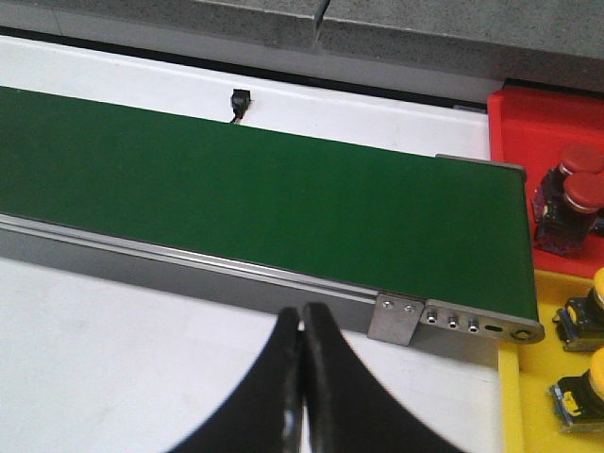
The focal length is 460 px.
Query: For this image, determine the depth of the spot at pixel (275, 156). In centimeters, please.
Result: 41.6 centimeters.
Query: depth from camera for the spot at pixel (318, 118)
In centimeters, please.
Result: 56.1 centimeters.
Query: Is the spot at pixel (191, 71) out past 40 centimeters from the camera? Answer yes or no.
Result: Yes.
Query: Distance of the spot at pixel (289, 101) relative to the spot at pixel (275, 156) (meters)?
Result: 0.187 meters.
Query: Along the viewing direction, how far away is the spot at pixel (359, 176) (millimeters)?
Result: 401 millimeters.
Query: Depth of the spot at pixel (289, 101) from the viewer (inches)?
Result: 22.8 inches.
